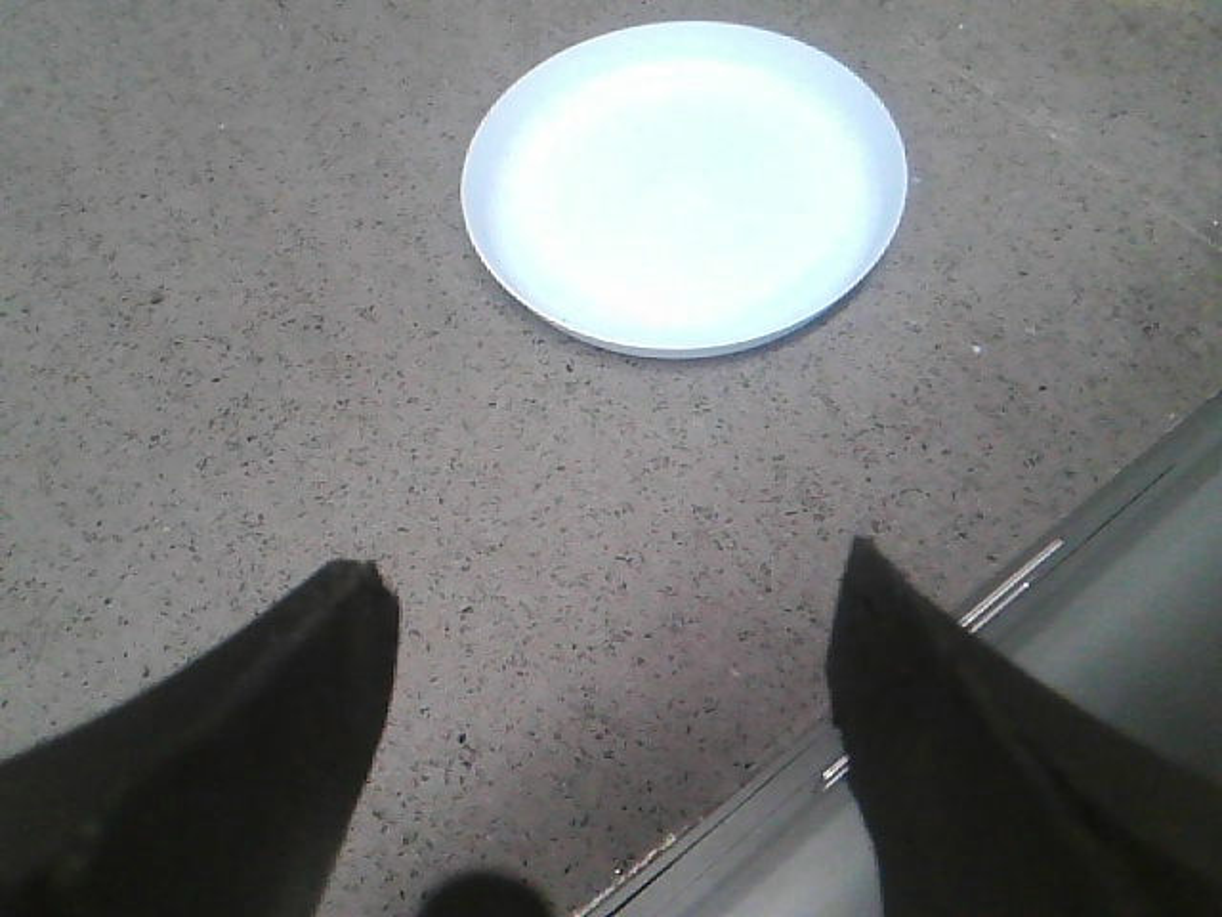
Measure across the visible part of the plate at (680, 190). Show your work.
Real size ≈ 18.2 cm
Opposite edges: (463, 189), (905, 189)
Size in the image = 905 − 463 = 442 px
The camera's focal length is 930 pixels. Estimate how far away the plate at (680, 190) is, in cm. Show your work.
Depth = focal length × real size ÷ size in the image = 930 × 18.2 ÷ 442 = 38.3 cm
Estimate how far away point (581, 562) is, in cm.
32.5
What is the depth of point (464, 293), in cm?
38.9
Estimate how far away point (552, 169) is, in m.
0.415
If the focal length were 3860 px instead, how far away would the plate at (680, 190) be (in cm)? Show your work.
Depth = focal length × real size ÷ size in the image = 3860 × 18.2 ÷ 442 = 158.9 cm
